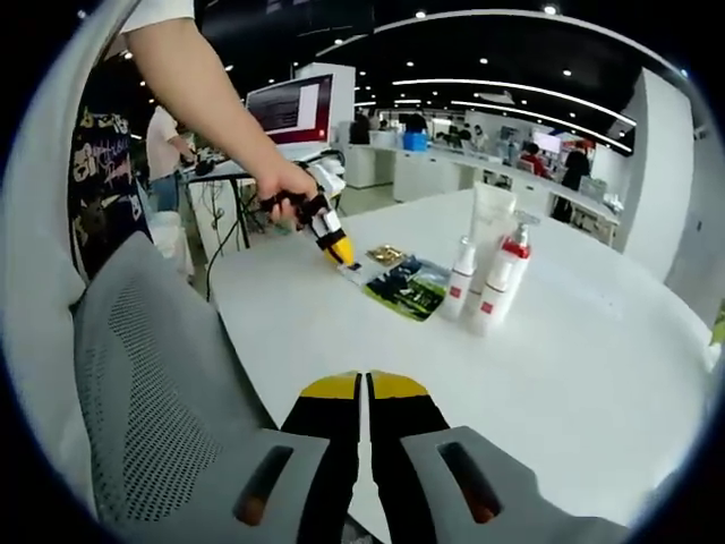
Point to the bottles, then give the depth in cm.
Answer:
[492, 280], 25.4 cm

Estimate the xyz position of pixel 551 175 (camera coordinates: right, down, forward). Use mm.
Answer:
(3480, -1720, 3205)

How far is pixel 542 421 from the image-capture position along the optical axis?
17.0 cm

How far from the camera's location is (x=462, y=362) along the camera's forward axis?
25.8cm

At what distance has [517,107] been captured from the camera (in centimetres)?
386.5

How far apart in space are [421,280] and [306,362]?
23.2 cm

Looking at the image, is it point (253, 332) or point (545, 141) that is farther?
point (545, 141)

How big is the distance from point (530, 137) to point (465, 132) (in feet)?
5.173

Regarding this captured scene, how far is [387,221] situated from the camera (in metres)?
0.632

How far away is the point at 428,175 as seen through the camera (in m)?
2.637

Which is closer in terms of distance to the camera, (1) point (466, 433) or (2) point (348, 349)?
(1) point (466, 433)

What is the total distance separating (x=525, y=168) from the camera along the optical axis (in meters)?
3.511

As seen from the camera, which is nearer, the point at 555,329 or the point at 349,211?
the point at 555,329

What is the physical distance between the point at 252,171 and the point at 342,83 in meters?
4.751

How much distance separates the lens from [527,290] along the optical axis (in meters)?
0.376

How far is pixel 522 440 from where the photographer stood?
0.518 feet

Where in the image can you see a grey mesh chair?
(147, 387)

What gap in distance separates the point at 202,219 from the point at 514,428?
6.537 ft

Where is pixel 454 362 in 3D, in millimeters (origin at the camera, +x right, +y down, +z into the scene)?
(110, 115, 260)
